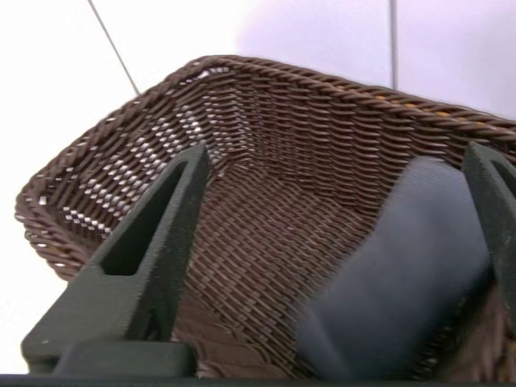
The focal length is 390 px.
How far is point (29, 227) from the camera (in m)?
0.227
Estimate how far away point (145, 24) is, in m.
0.411
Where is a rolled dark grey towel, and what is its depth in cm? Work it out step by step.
Pixel: (412, 254)
Endpoints: (356, 248), (448, 318)
Span in pixels = √((448 − 356)² + (318 − 248)²) = 116 px
Real span ≈ 6.0 cm
Depth = focal length × real span ÷ span in pixels = 390 × 6.0 ÷ 116 = 20.2 cm
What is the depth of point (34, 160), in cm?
46.0
